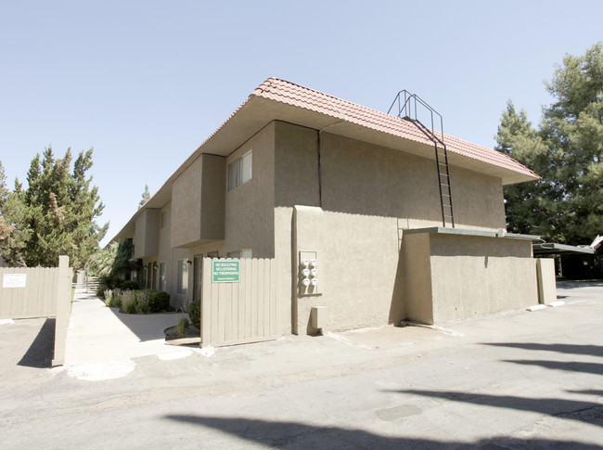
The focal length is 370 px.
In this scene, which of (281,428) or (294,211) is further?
(294,211)

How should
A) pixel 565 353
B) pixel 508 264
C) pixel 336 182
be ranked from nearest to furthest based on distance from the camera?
pixel 565 353 < pixel 336 182 < pixel 508 264

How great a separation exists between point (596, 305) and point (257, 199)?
1315cm

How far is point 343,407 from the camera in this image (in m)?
4.75

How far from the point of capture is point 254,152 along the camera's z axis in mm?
10750

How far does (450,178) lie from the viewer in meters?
13.8

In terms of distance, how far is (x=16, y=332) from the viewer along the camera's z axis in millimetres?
11664

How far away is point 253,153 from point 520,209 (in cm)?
2570

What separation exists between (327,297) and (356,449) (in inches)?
245

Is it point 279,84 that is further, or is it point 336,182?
point 336,182

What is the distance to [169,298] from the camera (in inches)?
673

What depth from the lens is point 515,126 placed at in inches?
1275

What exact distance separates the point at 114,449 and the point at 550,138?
33.3 m

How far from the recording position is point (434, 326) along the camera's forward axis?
10344mm

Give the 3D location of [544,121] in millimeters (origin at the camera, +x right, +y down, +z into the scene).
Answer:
(19527, -8363, 29625)

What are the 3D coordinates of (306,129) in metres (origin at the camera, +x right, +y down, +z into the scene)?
(0.14, -2.67, 10.29)

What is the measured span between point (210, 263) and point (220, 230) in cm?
453

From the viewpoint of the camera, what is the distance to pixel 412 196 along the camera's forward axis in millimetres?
12359

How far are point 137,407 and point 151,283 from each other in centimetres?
2068

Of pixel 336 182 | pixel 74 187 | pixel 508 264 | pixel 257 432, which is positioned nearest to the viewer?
pixel 257 432

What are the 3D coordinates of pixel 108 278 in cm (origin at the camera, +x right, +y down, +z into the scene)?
(-1399, 389, 2662)

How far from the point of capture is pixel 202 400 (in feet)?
17.0

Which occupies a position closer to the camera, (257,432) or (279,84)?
(257,432)
